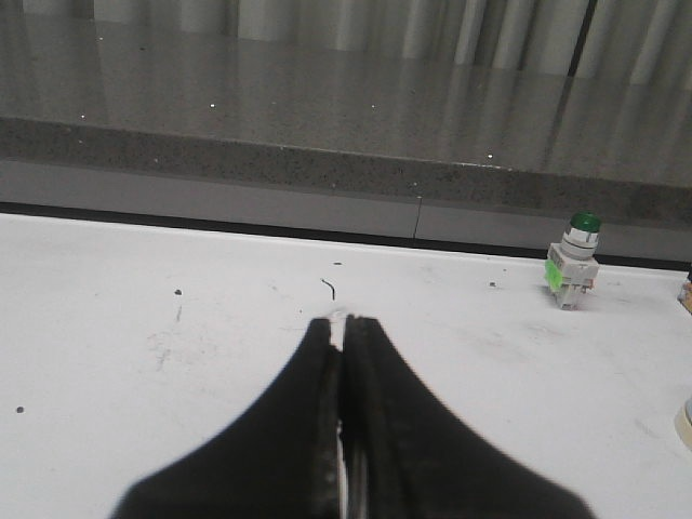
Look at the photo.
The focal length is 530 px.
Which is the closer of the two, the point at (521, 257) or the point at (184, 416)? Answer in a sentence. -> In the depth comparison of the point at (521, 257) and the point at (184, 416), the closer one is the point at (184, 416).
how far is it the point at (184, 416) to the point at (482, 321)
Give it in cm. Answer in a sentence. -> From the point at (184, 416) to the point at (482, 321) it is 24.4 cm.
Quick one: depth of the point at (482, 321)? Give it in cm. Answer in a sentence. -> The distance from the camera to the point at (482, 321) is 43.8 cm.
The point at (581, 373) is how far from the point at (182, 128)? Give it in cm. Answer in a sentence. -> A string stretched from the point at (182, 128) to the point at (581, 373) would measure 40.1 cm.
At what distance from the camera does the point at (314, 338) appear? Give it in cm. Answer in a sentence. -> The camera sees the point at (314, 338) at a depth of 11.1 cm.
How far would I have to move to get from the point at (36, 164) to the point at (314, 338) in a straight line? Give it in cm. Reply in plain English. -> Straight-line distance, the point at (36, 164) to the point at (314, 338): 48.3 cm.
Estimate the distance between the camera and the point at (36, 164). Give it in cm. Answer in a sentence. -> The distance from the camera to the point at (36, 164) is 49.5 cm.
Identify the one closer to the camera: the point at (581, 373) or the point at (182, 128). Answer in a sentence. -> Of the two, the point at (581, 373) and the point at (182, 128), the one nearest the camera is the point at (581, 373).
